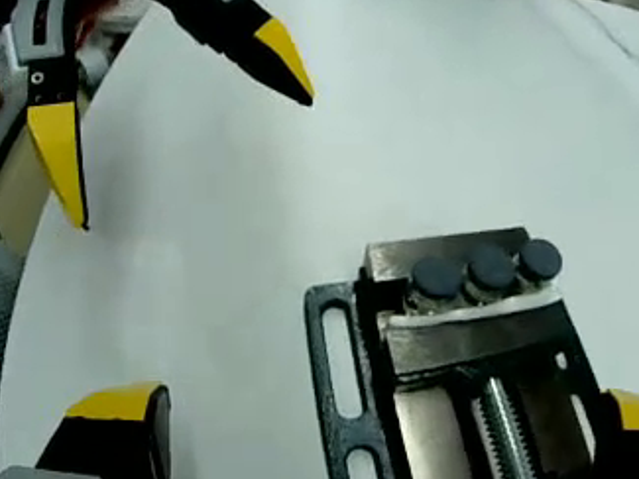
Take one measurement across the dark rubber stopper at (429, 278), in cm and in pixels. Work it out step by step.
True size: about 1.9 cm
Edges: (411, 278), (461, 278)
Size in the image = 461 - 411 = 50 px
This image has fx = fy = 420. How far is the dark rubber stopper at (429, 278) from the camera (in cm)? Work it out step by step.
Distance from the camera = focal length * true size / size in the image = 420 * 1.9 / 50 = 16.0 cm
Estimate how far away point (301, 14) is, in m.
0.42
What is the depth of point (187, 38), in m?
0.38
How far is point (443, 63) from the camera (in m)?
0.37
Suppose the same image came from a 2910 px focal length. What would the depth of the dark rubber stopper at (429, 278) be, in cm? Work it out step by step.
Distance from the camera = focal length * true size / size in the image = 2910 * 1.9 / 50 = 110.6 cm
